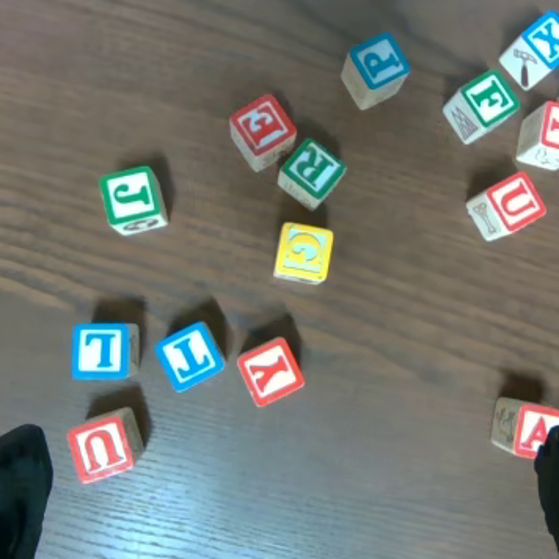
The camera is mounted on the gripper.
To fit around the red-lettered block located at (270,369), the fingers should spread 3.1 cm.
Relative to the camera, the red-lettered block located at (270,369) sits at a depth of 28.6 cm.
